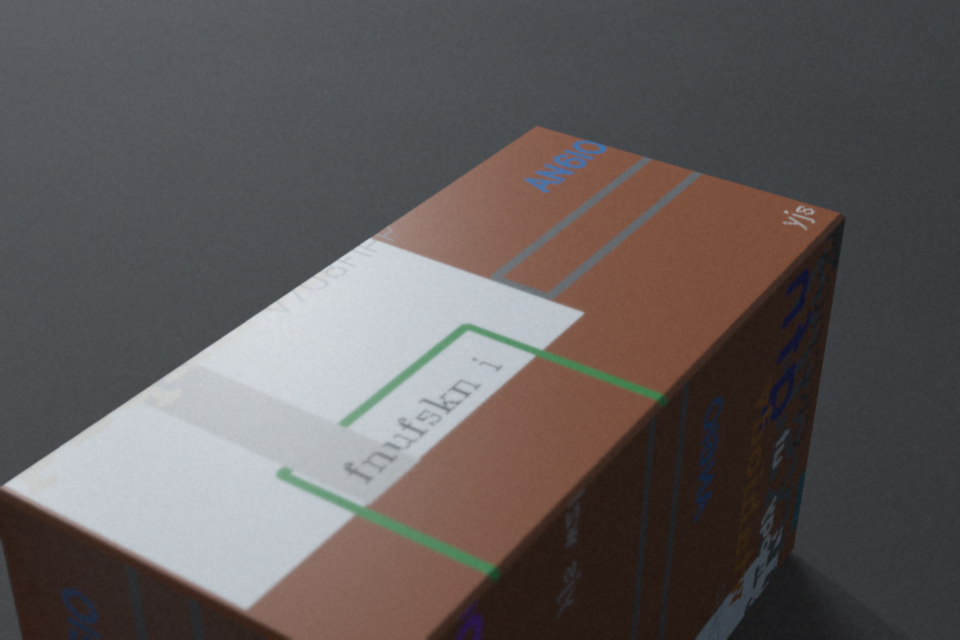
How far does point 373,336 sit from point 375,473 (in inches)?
1.20

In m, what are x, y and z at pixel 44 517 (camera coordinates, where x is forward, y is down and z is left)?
(0.178, 0.023, 0.051)

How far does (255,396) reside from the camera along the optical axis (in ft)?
0.649

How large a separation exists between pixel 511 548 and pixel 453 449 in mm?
20

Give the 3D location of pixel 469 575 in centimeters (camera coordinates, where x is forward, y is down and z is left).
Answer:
(16.9, 2.9, 0.1)

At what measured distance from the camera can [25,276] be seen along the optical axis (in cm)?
36.1

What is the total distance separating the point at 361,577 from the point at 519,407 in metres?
0.037

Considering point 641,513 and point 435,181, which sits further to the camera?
point 435,181

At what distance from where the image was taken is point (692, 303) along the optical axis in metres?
0.218

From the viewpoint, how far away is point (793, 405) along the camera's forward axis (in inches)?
9.84

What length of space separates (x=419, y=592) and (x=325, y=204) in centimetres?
23.6

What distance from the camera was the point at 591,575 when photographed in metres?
0.195

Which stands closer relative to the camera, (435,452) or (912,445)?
(435,452)

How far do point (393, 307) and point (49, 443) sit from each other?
12.0 cm

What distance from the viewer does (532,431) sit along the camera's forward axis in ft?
0.629

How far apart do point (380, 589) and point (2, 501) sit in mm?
49

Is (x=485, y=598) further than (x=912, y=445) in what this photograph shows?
No

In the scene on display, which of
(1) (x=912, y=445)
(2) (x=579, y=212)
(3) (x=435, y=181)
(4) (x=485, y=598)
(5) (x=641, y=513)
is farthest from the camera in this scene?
(3) (x=435, y=181)

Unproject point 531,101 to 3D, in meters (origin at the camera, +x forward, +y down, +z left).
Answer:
(0.448, -0.065, -0.015)

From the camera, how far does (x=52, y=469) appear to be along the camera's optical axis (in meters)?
0.184

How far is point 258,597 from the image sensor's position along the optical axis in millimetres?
166

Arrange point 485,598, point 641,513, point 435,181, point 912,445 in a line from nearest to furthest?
1. point 485,598
2. point 641,513
3. point 912,445
4. point 435,181

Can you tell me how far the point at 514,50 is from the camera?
480 millimetres
